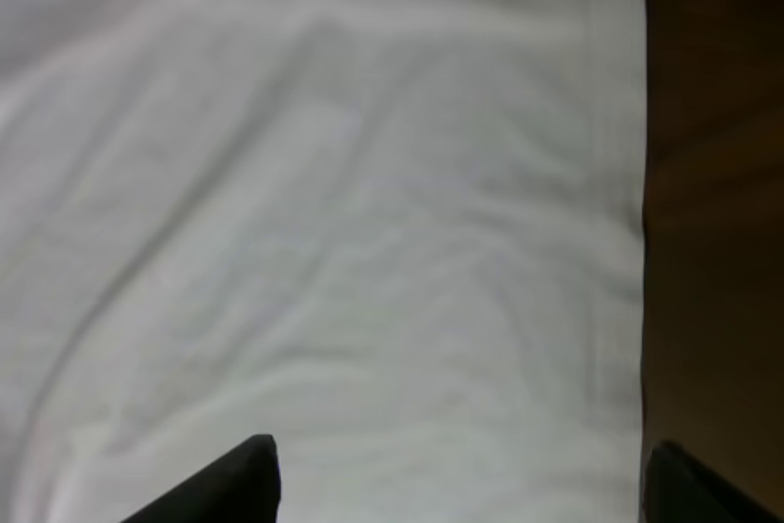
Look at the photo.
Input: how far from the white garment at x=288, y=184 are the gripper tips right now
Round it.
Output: roughly 20 centimeters
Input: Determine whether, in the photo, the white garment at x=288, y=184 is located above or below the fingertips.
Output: above
